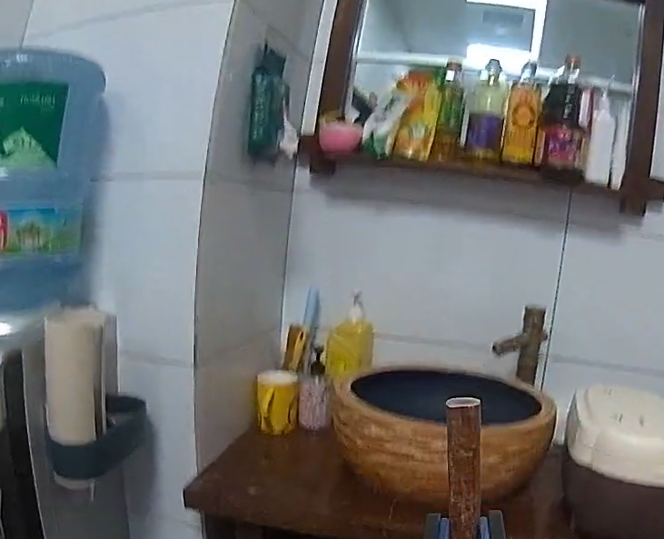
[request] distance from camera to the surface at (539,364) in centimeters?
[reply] Estimated at 111.3 cm.
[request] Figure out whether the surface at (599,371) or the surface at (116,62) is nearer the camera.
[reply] It looks like the surface at (116,62) is nearer.
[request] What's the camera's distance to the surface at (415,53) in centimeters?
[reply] It's 117.3 cm away.
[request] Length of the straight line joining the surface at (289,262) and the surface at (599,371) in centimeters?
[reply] The distance is about 72.7 cm.
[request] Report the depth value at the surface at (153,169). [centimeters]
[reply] The surface at (153,169) sits about 87.8 cm away.
